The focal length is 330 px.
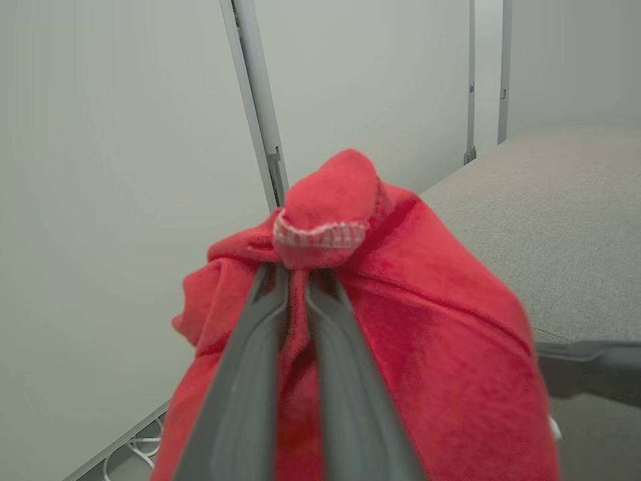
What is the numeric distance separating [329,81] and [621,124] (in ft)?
2.673

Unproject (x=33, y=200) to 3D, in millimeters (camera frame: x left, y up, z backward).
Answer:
(432, 60, -456)

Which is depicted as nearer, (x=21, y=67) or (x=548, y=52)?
(x=21, y=67)

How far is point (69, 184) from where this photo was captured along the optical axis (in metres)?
0.485

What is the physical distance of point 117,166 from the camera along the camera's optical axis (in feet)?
1.737

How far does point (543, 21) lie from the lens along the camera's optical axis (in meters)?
1.109

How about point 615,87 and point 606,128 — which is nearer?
point 606,128

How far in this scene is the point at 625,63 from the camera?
0.990 meters

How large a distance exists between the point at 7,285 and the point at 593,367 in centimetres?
65.6

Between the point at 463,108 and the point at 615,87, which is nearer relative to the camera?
the point at 615,87

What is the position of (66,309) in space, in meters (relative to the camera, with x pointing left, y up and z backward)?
(0.425, -0.117, -0.518)

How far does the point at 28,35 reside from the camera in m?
0.407

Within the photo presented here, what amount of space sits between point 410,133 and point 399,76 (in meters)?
0.201

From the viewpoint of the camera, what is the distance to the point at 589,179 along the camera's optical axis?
61.1 centimetres

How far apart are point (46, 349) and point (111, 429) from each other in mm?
224

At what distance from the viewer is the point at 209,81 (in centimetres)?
60.9

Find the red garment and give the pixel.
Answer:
(411,320)

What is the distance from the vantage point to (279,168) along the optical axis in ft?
2.553
